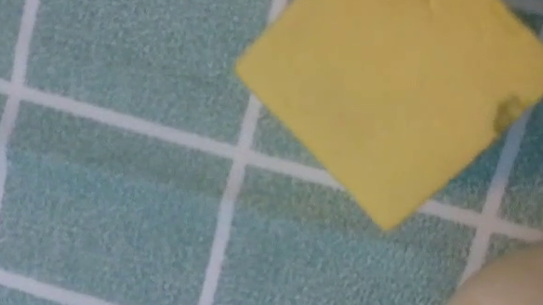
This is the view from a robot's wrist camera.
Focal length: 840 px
1. What's the z-distance of the point at (63, 30) from the camera? A rough figure will do.
about 17 cm
2. How far does the point at (82, 171) lie from the point of view of this shot? A rough figure will do.
about 17 cm
3. Can you tell how far the point at (357, 64) is from the camera? A rough figure will do.
about 12 cm
4. How far into the scene is the point at (296, 29), counting from the camera? A rough figure will do.
about 12 cm
5. Quick one: depth of the point at (241, 19)? A rough figure will do.
about 16 cm
6. How far apart are the point at (325, 299) and the point at (241, 19) in real space, point to point? A rough figure will do.
about 6 cm
7. What's the as-the-crow-flies distance from the point at (103, 208) to the point at (357, 64)? A rough figure will do.
about 7 cm
